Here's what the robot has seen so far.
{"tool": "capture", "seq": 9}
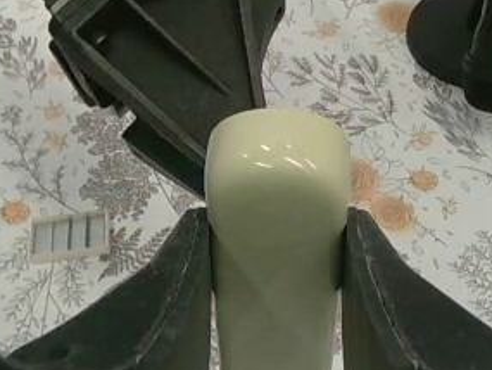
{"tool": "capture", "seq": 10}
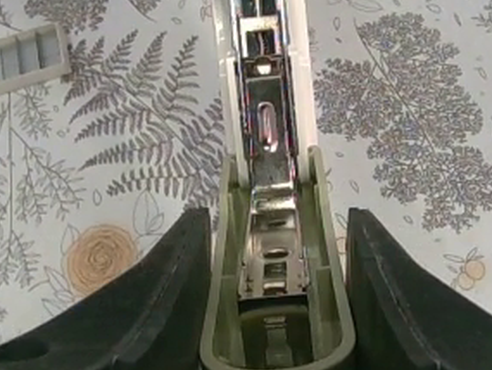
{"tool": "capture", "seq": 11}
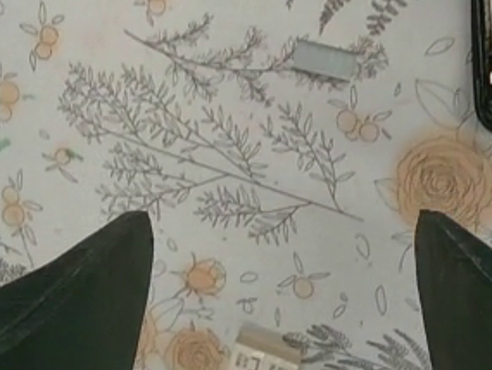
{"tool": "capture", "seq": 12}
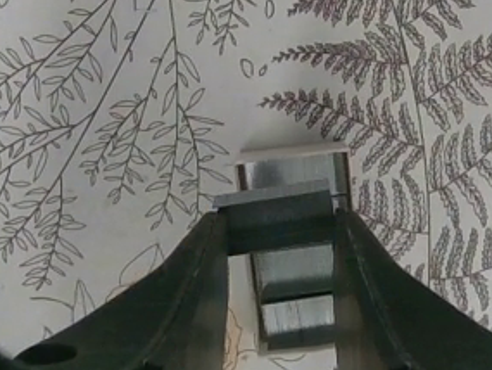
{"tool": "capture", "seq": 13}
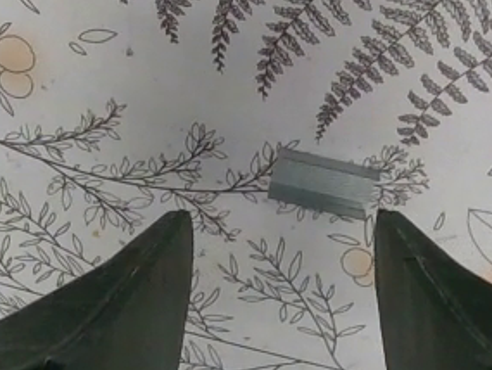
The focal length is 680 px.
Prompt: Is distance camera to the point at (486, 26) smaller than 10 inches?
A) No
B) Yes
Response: B

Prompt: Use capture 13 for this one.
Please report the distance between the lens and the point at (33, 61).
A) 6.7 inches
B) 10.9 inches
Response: A

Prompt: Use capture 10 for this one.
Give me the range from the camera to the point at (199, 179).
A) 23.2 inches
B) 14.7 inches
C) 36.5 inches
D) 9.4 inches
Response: B

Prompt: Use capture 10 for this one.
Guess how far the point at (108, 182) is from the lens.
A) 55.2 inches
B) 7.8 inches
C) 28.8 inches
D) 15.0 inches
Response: D

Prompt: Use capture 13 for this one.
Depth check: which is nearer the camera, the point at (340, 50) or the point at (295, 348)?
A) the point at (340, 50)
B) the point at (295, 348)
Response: A

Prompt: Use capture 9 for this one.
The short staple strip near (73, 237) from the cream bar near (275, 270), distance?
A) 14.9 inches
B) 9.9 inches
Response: A

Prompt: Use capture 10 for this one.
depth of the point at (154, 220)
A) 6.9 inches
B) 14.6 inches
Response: B

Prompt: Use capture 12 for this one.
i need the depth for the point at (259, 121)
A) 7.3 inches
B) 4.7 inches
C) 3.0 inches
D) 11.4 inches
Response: A

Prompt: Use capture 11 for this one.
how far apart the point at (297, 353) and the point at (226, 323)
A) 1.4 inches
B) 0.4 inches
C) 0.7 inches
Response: A

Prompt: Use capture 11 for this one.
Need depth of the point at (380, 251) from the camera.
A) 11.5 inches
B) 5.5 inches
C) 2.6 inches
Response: A

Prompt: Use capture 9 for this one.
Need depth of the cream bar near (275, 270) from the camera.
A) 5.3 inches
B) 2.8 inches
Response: A

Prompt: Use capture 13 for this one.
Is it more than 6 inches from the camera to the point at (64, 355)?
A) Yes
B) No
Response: B

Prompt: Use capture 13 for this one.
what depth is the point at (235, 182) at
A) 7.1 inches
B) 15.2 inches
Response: A

